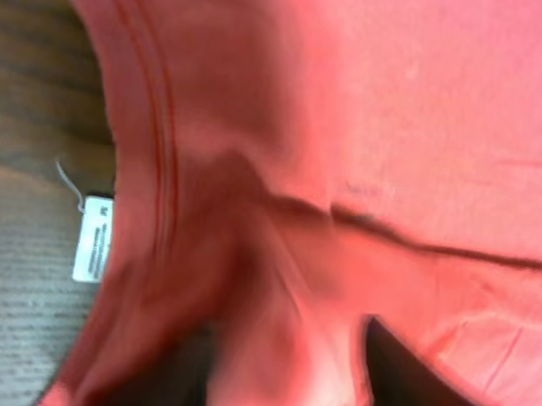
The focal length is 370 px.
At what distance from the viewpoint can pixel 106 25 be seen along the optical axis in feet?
0.444

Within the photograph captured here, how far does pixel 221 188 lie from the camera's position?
0.512ft

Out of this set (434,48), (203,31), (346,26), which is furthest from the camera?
(434,48)

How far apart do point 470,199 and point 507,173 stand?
0.109 ft

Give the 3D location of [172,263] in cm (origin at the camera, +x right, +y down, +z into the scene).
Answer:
(-3.9, 2.4, 15.0)

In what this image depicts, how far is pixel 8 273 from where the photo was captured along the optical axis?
135mm

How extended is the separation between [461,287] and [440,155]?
8.2 cm

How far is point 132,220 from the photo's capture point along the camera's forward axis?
0.144 m

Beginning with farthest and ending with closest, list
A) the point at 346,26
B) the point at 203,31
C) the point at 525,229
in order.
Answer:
the point at 525,229 > the point at 346,26 > the point at 203,31

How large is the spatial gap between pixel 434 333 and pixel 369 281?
2.44 inches

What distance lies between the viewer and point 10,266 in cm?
13.5

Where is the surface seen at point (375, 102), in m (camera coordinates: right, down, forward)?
(0.051, -0.048, 0.177)

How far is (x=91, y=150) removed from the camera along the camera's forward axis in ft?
0.456

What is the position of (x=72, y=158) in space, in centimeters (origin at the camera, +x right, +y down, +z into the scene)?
(-7.2, -1.6, 13.7)

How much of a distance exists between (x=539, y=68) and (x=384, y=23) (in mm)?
120

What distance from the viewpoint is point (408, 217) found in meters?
0.194

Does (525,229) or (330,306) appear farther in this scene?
(525,229)

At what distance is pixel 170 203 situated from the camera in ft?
0.488

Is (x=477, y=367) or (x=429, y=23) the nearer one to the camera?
(x=429, y=23)

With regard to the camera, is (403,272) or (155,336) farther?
(403,272)

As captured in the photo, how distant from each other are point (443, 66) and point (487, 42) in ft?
0.121

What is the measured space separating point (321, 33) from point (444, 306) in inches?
6.51

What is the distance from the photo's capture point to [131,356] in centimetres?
14.8
